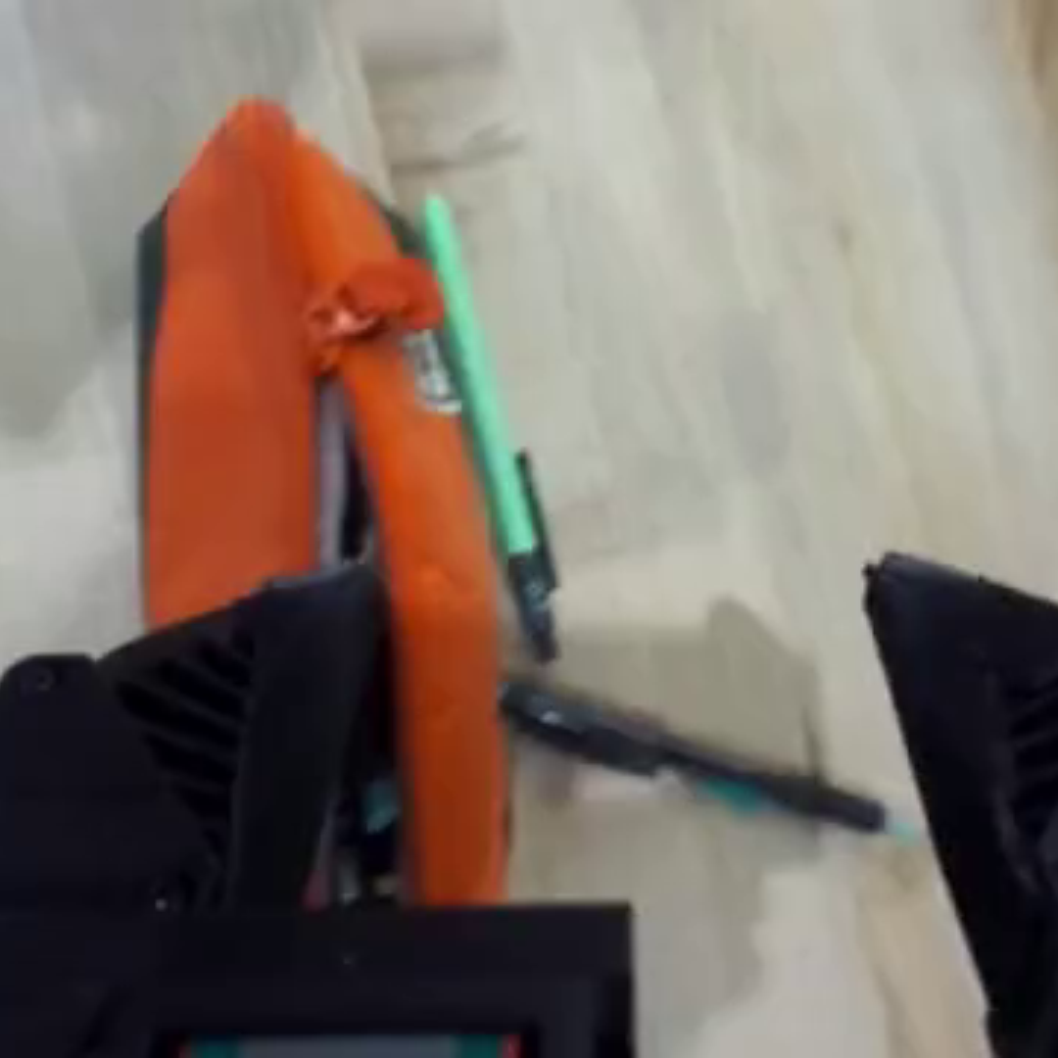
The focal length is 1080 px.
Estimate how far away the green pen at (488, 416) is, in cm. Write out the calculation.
Actual size ≈ 14.3 cm
Opposite edges: (428, 199), (554, 655)
Size in pixels = √((554 − 428)² + (655 − 199)²) = 473 px
Distance = focal length × actual size / size in pixels = 1080 × 14.3 / 473 = 32.7 cm
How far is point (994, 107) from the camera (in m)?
0.382
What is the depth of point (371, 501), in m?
0.223
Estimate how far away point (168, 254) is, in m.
0.275
